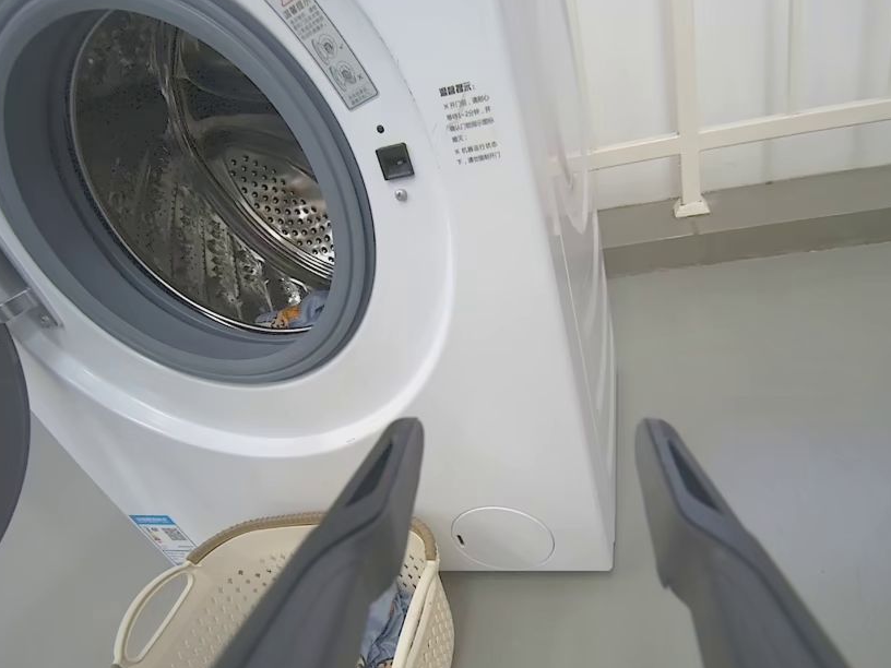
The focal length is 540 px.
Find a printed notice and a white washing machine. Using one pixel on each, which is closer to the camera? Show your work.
Printed notice: at (471, 122), depth ≈ 32.1 cm
White washing machine: at (233, 155), depth ≈ 62.6 cm
Compare the depths: 32.1 < 62.6
Answer: printed notice
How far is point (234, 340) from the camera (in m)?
0.511
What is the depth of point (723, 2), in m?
0.957
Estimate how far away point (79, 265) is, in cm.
46.3
